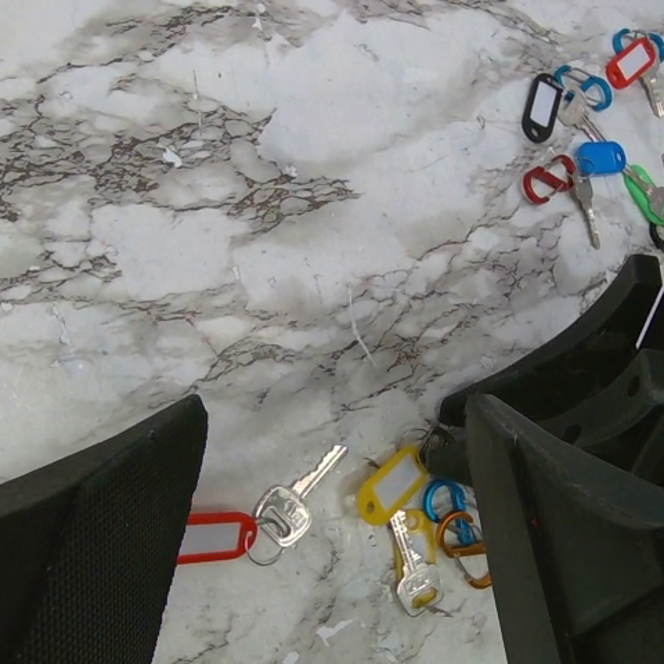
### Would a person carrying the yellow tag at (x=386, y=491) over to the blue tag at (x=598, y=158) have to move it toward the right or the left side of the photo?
right

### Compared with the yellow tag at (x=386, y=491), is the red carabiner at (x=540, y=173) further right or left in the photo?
right

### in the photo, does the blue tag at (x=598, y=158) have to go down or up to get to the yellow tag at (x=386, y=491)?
down

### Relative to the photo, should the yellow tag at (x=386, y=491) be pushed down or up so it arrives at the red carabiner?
up

